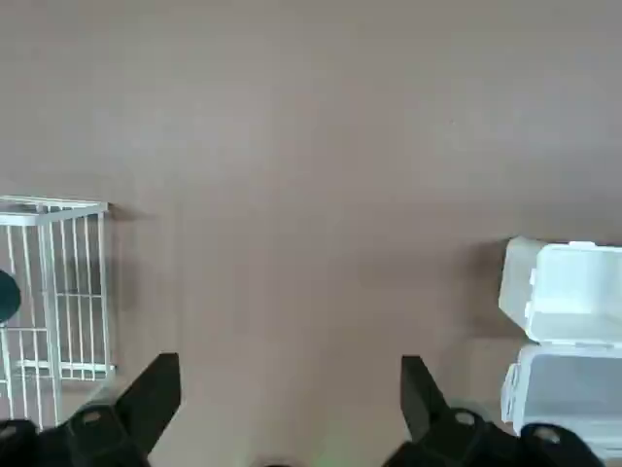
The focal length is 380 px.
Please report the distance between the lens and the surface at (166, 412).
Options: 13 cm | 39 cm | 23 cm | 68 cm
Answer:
13 cm
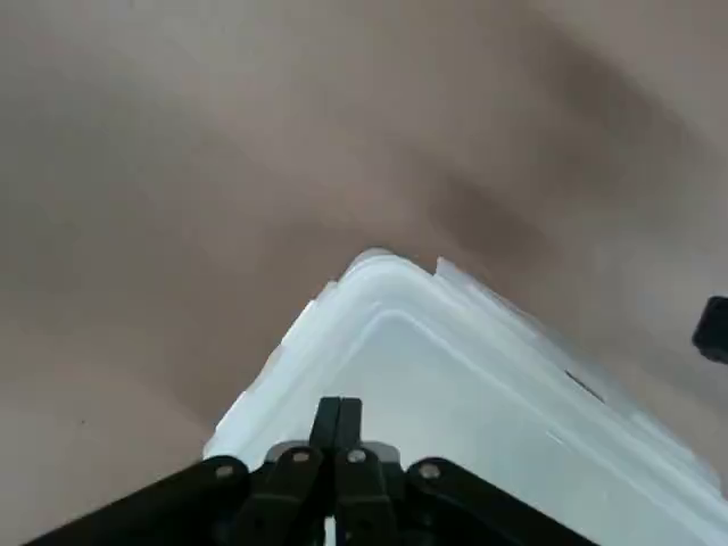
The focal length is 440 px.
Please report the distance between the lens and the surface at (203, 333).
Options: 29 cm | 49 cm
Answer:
29 cm
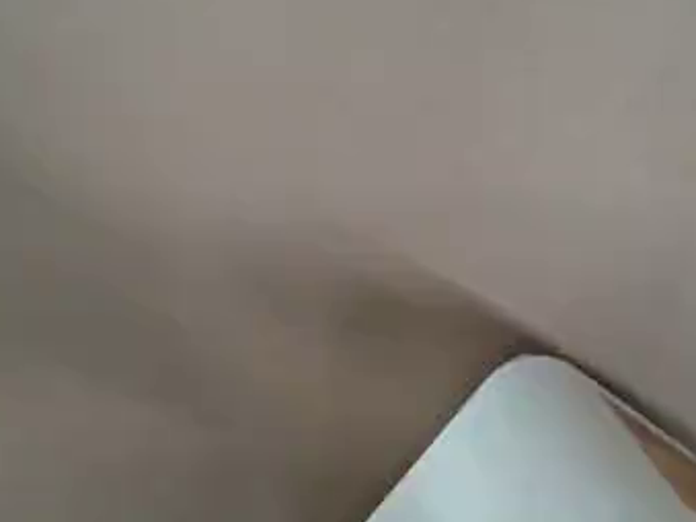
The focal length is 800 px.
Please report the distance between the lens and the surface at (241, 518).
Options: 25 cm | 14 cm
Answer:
25 cm
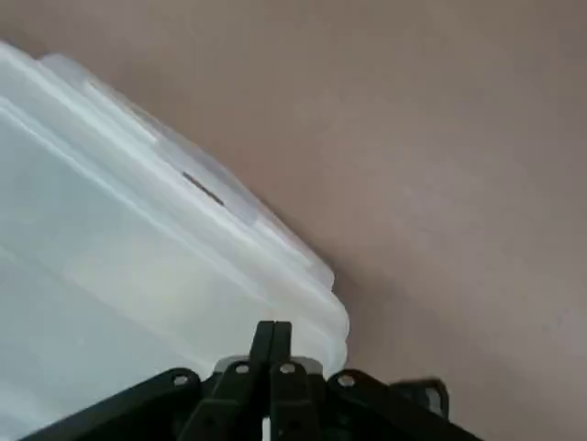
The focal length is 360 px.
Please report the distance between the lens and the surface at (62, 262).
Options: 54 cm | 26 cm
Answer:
26 cm
